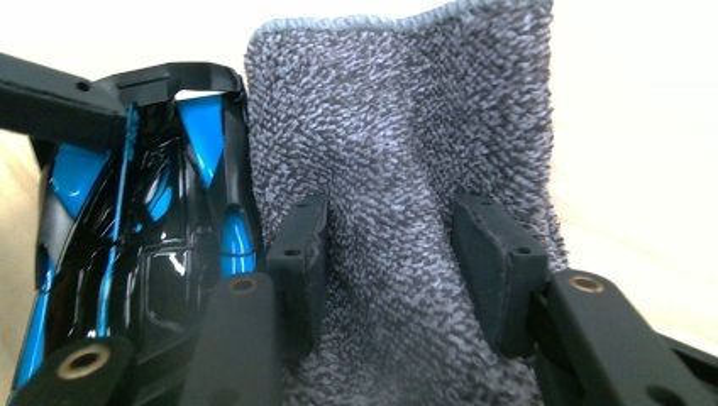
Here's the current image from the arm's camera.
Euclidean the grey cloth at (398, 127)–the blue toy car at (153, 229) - 6.9 cm
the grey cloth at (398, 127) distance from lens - 9.9 cm
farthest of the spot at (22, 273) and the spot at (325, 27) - the spot at (22, 273)
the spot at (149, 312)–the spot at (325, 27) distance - 8.3 cm
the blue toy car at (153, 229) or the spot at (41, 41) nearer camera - the blue toy car at (153, 229)
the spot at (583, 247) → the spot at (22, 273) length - 18.8 cm
